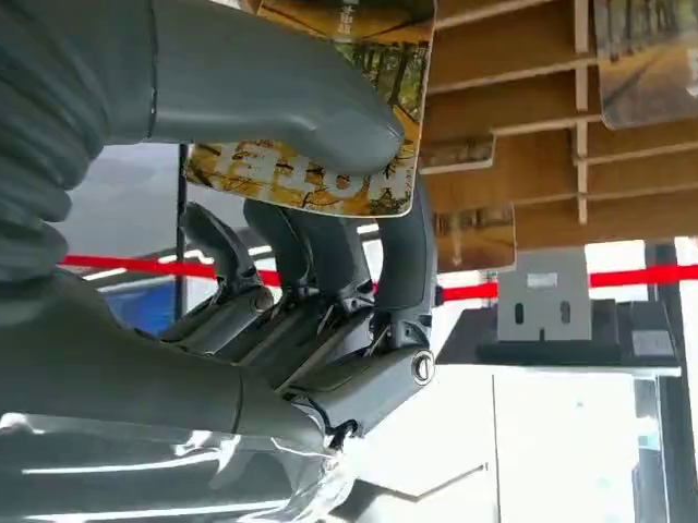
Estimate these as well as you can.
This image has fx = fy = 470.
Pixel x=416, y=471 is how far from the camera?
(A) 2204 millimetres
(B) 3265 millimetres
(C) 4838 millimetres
(B)
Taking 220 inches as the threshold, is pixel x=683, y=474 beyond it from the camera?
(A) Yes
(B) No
(B)
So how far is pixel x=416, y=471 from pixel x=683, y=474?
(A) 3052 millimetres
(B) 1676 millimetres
(B)
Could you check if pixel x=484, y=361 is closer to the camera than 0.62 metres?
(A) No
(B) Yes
(A)
